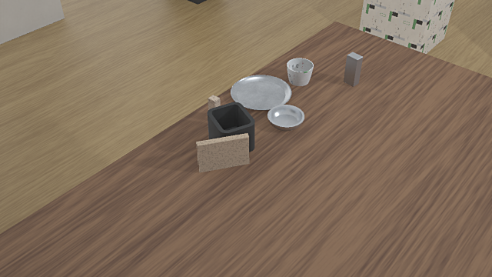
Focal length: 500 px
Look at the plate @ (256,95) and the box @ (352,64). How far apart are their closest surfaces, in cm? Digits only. 14
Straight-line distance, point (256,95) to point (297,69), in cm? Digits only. 14
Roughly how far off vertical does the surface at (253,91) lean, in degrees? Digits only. 90
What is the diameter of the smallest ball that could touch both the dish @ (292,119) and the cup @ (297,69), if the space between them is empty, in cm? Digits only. 10
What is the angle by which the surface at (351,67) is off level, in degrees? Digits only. 90
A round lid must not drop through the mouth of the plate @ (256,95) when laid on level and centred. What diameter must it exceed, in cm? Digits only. 14
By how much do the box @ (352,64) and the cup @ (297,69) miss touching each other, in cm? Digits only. 8
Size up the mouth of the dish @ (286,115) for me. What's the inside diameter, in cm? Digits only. 7
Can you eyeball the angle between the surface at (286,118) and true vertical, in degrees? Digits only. 90
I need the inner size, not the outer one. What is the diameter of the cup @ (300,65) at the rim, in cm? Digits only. 6
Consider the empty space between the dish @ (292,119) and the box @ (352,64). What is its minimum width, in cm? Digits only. 18
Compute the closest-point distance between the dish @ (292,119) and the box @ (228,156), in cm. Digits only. 11
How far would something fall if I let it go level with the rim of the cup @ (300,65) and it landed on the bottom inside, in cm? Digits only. 4
